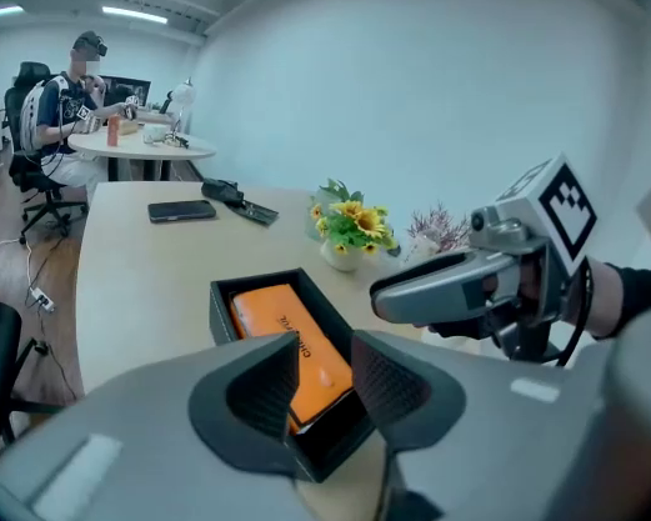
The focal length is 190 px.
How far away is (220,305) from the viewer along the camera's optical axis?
0.17 metres

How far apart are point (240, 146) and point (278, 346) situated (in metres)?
2.07

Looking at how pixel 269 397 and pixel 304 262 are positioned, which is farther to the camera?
pixel 304 262

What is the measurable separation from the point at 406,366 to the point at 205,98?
366.6 centimetres

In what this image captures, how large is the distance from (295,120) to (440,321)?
149.3 cm

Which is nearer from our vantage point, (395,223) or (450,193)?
(450,193)

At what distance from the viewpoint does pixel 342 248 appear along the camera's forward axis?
0.41m

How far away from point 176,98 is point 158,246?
1.02 metres

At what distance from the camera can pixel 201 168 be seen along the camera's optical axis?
7.411 feet

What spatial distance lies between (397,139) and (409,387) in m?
1.03

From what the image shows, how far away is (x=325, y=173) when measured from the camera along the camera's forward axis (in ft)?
3.59

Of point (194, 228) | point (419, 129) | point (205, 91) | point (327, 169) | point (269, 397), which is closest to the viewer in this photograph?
point (269, 397)

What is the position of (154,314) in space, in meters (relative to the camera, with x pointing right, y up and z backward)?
(-0.236, -0.080, -0.206)

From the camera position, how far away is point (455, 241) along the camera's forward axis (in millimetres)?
436

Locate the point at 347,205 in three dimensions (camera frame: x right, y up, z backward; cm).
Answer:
(5.5, 13.4, -44.3)

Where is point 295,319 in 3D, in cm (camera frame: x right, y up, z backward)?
(-3.4, -6.7, -20.8)

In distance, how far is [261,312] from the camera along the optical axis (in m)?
0.20

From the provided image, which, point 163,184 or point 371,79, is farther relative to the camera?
point 371,79

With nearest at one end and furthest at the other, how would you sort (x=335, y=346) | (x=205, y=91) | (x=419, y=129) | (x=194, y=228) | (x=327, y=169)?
(x=335, y=346) → (x=194, y=228) → (x=419, y=129) → (x=327, y=169) → (x=205, y=91)

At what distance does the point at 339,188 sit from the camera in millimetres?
720

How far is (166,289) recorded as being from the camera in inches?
9.59

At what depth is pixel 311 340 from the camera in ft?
0.64

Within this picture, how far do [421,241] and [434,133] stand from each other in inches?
26.59
